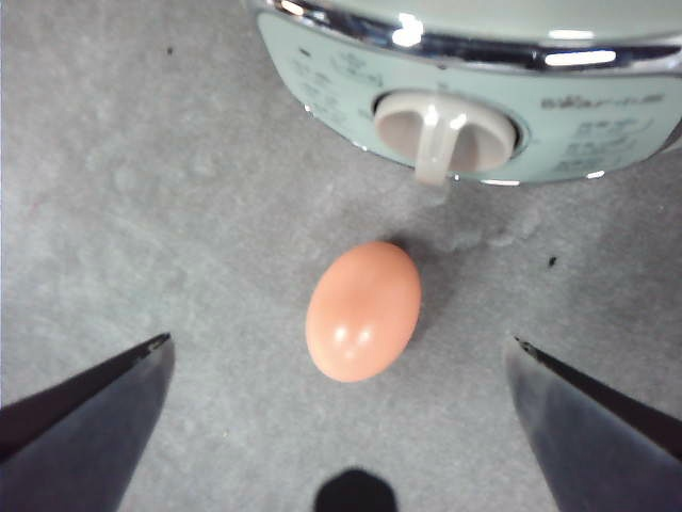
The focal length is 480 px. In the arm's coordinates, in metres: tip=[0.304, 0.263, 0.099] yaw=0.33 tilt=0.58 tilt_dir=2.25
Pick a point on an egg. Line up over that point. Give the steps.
Egg: at (363, 313)
Where the gripper would land: (375, 345)
Offset right in the picture ≈ -0.004 m
Offset up in the picture ≈ 0.012 m
Picture right, in the arm's axes = (cos(yaw), sin(yaw)) = (cos(0.33), sin(0.33)) = (0.946, 0.324)
Picture up, in the arm's axes = (-sin(yaw), cos(yaw)) = (-0.324, 0.946)
Move = offset right × picture right + offset up × picture up = -0.004 × (0.946, 0.324) + 0.012 × (-0.324, 0.946) = (-0.008, 0.010) m
Target = tip + move = (0.304, 0.263) + (-0.008, 0.010) = (0.296, 0.273) m
Distance to move = √((-0.008)² + 0.010²) = 0.013 m
Already lined up (within 0.02 m)? 0.013 < 0.02, so yes
